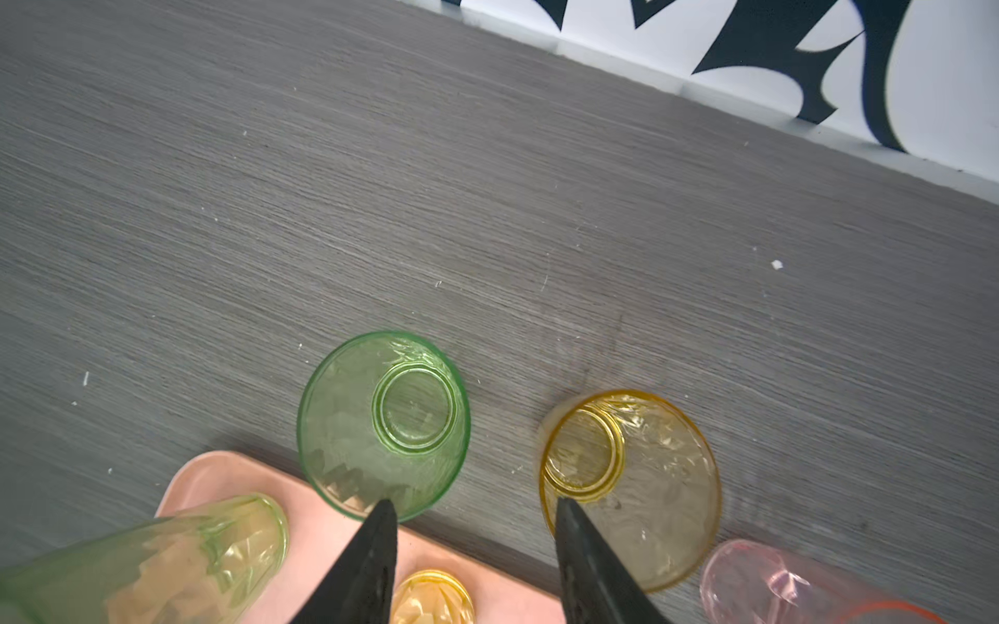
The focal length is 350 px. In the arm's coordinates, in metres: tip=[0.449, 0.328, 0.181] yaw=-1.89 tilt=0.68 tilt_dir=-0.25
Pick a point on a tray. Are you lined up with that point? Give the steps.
Tray: at (220, 475)
Spot straight below the gripper: (485, 440)
Offset right in the picture ≈ -0.186 m
Offset up in the picture ≈ -0.021 m
Picture right, in the arm's axes = (cos(yaw), sin(yaw)) = (cos(-1.89), sin(-1.89)) = (-0.314, -0.949)
Picture up, in the arm's axes = (-sin(yaw), cos(yaw)) = (0.949, -0.314)
Move = offset right * picture right + offset up * picture up = -0.186 * (-0.314, -0.949) + (-0.021) * (0.949, -0.314) = (0.038, 0.183) m
Goal = tip + move = (0.449, 0.328) + (0.038, 0.183) = (0.487, 0.511) m
Distance to move = sqrt(0.038^2 + 0.183^2) = 0.187 m
Lined up (within 0.02 m)? 0.187 >= 0.02, so no
